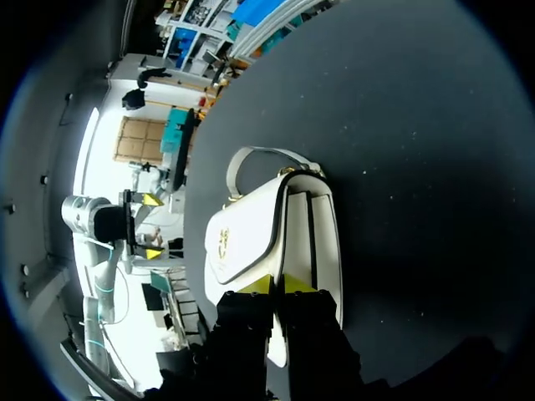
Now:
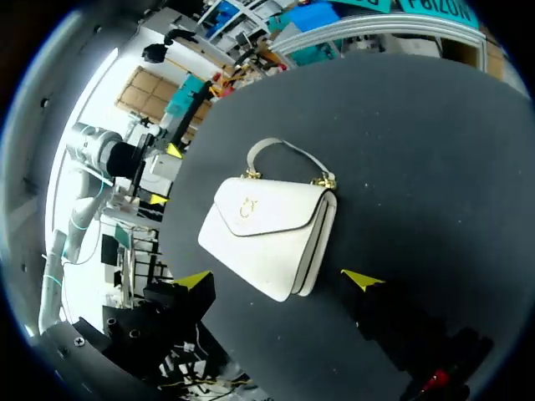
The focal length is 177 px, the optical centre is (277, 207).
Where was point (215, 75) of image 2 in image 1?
[200, 100]
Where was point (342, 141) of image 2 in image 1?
[318, 119]
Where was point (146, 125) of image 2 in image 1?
[149, 170]
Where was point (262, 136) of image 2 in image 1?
[235, 151]
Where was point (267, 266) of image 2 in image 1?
hidden
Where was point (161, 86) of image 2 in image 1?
[152, 128]
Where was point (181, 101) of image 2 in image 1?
[172, 137]
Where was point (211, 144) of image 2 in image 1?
[201, 172]
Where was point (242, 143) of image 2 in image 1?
[223, 162]
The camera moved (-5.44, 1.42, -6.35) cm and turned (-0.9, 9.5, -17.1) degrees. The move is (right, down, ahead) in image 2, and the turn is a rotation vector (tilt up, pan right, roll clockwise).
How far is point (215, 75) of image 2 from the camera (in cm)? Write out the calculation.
In image 1: (200, 100)
Lens distortion: too large to triangulate
Depth by eye ~ 256.6 cm
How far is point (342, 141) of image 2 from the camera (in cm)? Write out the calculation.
In image 1: (318, 119)
Lens distortion: too large to triangulate
Depth by eye ~ 23.8 cm
